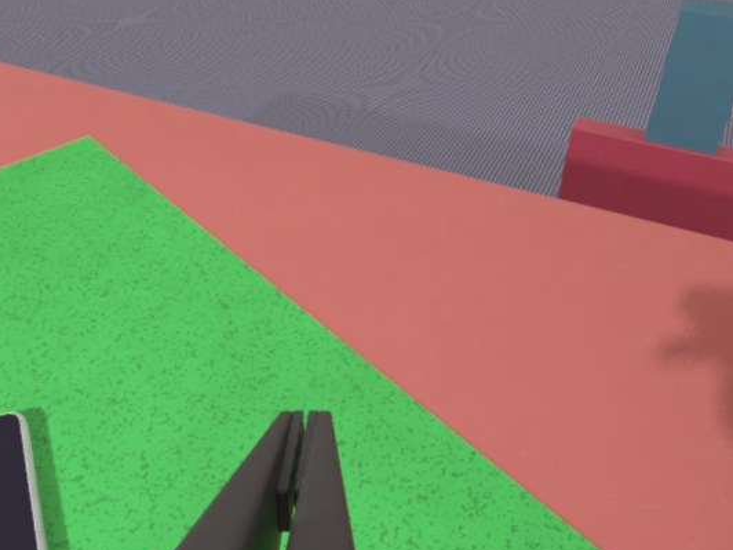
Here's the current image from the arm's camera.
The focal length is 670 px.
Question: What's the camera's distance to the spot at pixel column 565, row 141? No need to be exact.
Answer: 2342 mm.

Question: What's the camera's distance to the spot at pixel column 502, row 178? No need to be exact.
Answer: 2172 mm.

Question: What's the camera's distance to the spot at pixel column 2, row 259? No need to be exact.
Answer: 462 mm.

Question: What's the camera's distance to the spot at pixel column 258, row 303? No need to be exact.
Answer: 425 mm.

